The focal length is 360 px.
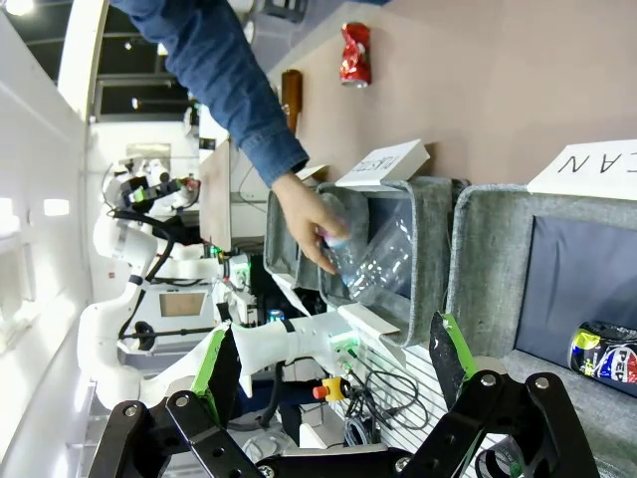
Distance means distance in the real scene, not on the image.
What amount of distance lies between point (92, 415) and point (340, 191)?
422.6 centimetres

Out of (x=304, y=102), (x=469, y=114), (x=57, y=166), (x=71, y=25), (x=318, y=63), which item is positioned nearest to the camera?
(x=469, y=114)

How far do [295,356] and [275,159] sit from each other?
0.613 metres

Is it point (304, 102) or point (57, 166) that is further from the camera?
point (57, 166)

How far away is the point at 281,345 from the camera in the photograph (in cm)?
91.0

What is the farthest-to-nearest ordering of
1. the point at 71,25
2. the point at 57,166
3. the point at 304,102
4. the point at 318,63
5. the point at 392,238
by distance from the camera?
1. the point at 71,25
2. the point at 57,166
3. the point at 304,102
4. the point at 318,63
5. the point at 392,238

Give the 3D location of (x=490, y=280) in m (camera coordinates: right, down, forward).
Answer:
(0.198, 0.040, 0.386)

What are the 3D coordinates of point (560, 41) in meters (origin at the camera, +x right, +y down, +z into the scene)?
(0.267, -0.225, 0.289)

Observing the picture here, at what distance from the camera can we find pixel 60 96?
336.5 centimetres

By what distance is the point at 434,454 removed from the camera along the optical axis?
0.240 feet

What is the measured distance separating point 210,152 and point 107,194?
1484 mm

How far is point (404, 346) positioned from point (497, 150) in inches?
10.82

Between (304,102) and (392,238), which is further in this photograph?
(304,102)

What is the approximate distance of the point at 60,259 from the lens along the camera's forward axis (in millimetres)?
3451

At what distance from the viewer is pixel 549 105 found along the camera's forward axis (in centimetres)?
32.3

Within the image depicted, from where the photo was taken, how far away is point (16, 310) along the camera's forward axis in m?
2.127

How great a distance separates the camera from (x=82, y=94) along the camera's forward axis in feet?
14.539

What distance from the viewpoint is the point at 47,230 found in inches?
122.38

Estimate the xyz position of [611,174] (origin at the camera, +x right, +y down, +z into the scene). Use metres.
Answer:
(0.229, -0.055, 0.213)

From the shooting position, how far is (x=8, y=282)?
2.056 m

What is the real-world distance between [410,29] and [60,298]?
4.192 m

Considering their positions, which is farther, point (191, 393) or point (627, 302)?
point (627, 302)

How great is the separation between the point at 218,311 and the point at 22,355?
1.760m
